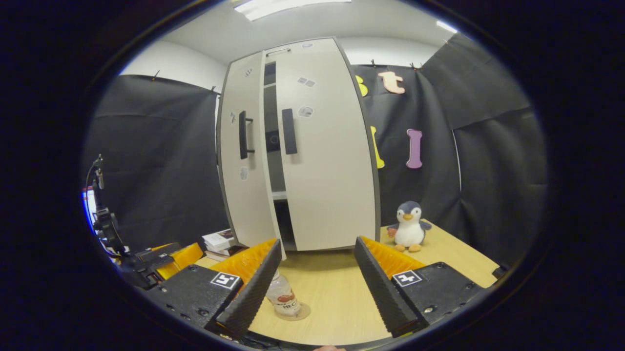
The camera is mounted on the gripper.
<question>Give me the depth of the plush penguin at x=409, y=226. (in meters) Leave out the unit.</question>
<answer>0.517</answer>
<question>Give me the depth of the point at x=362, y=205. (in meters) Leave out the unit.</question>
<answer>0.432</answer>
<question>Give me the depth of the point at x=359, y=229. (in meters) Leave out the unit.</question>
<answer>0.433</answer>
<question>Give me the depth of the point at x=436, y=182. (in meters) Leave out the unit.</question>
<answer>0.829</answer>
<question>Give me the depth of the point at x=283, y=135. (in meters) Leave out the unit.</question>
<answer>0.398</answer>
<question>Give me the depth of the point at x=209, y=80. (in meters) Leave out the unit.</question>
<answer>0.830</answer>
